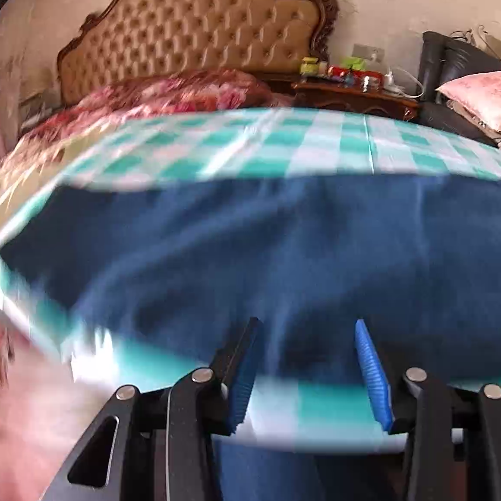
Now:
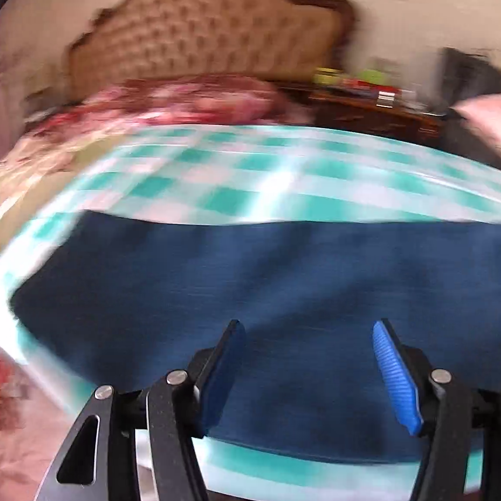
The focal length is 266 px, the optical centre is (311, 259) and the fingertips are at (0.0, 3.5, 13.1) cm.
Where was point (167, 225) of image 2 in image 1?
[132, 192]
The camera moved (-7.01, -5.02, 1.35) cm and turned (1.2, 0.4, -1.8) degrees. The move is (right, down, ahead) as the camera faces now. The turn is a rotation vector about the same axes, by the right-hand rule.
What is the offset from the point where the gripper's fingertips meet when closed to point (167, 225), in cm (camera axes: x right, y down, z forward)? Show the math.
Match in image 1: (132, 192)
Lens distortion: too large to triangulate
Depth ≈ 24.1 cm
Right of the camera ≈ -14.6 cm
Down from the camera ≈ -3.4 cm
From the fingertips = (right, down, depth) − fingertips = (-14.6, -3.4, 24.1) − (0.0, 3.5, 13.1) = (-14.6, -6.9, 11.0) cm
Would closing now pinch that exact spot? no
